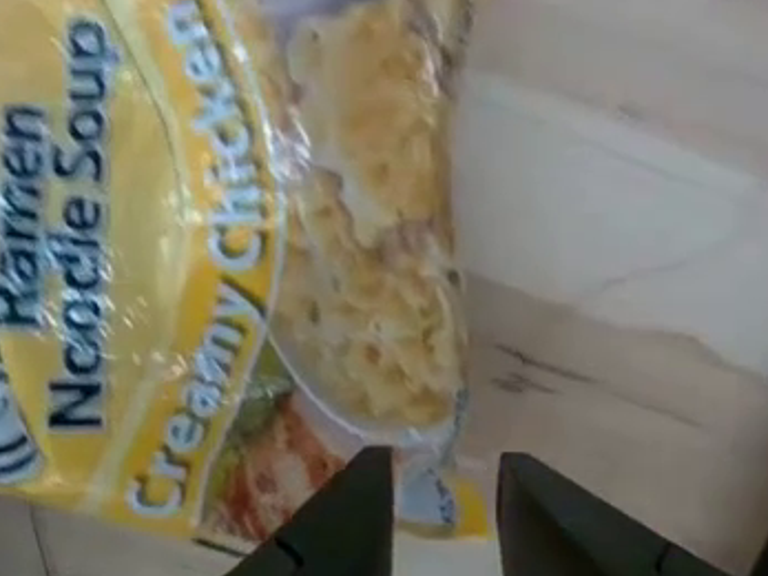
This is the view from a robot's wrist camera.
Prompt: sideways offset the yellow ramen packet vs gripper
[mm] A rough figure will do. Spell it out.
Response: forty-four millimetres to the left

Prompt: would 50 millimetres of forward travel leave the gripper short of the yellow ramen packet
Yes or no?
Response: no

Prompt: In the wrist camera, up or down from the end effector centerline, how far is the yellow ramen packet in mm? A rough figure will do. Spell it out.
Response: fifty-three millimetres up

